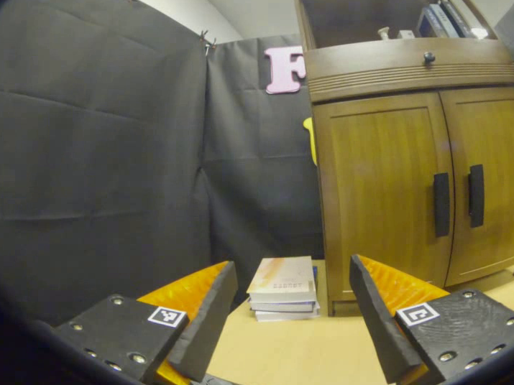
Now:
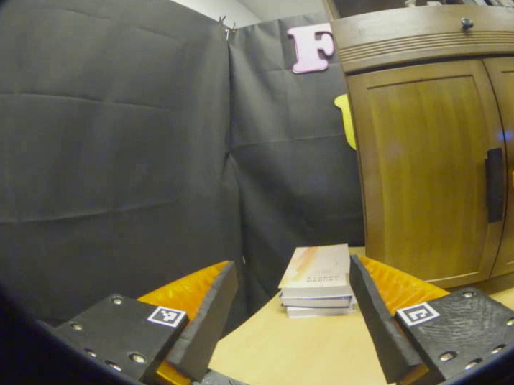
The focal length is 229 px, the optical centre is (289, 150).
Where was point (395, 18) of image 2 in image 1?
[365, 50]
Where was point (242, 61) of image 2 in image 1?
[219, 78]
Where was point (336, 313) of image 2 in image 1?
[301, 317]
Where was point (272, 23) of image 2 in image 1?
[251, 41]
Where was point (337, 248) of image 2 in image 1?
[301, 259]
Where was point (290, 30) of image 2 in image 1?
[267, 50]
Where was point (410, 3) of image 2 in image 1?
[383, 32]
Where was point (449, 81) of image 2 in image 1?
[406, 112]
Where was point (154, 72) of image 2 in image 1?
[135, 83]
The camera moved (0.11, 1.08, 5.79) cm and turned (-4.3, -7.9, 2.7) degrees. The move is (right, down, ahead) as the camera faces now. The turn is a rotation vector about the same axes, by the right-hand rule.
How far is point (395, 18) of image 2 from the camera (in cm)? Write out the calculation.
In image 1: (365, 50)
Lens distortion: too large to triangulate
Estimated depth ≈ 38.2 cm
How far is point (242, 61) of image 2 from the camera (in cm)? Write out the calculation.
In image 1: (219, 78)
Lens distortion: too large to triangulate
Estimated depth ≈ 111.8 cm
